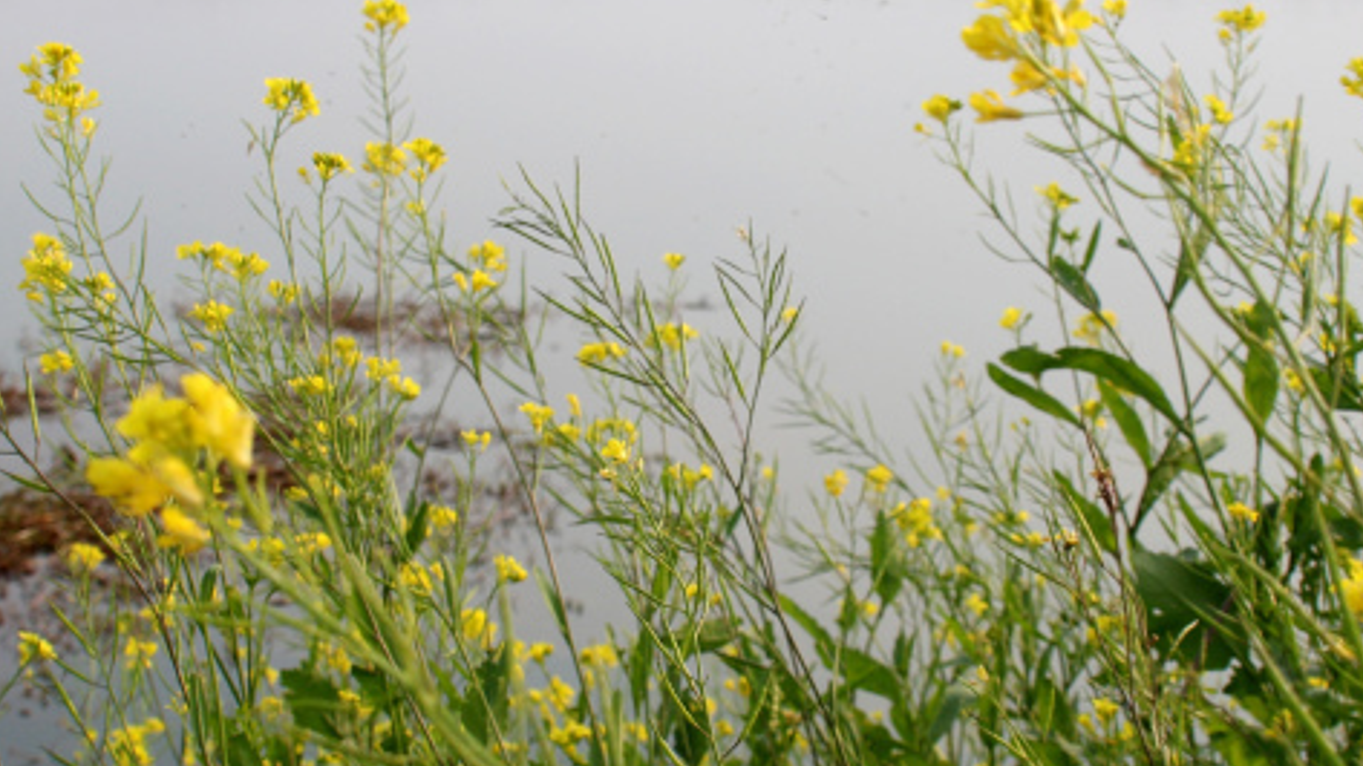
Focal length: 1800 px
depth from camera for the green leaf near (1099, 372) -> 556 millimetres
